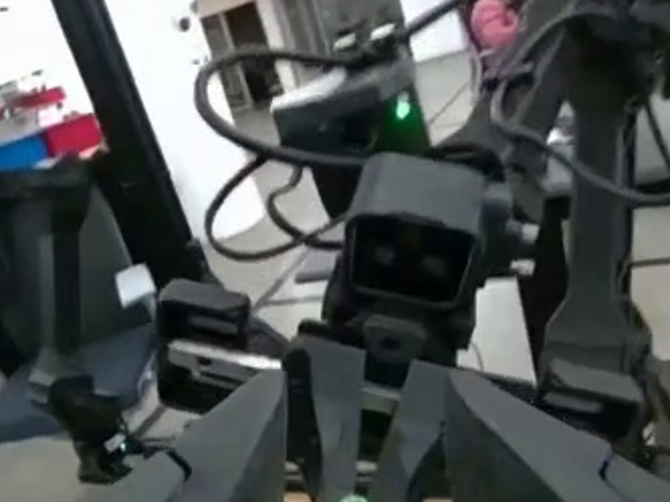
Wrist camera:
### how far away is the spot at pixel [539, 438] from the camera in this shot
About 7.9 cm.

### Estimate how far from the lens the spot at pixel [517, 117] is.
About 40.1 cm.

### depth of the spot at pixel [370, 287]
About 25.8 cm.

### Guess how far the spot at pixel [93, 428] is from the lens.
About 79.8 cm.

